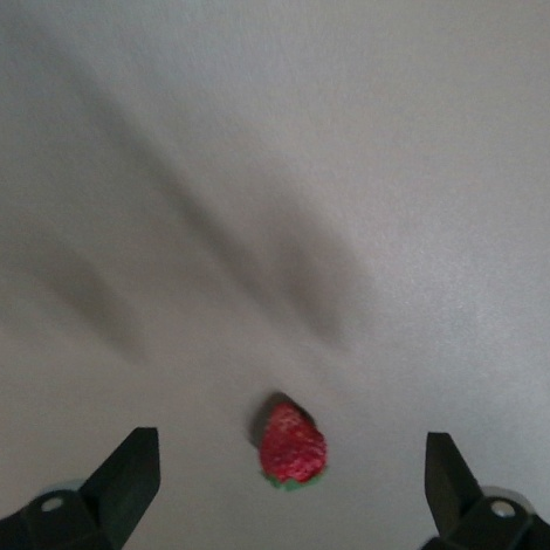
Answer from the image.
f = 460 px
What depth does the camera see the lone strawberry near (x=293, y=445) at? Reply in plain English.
In this image, the depth of the lone strawberry near (x=293, y=445) is roughly 19.2 centimeters.
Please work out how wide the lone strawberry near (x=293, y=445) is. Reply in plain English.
Measured across, the lone strawberry near (x=293, y=445) comes to 3.0 centimeters.
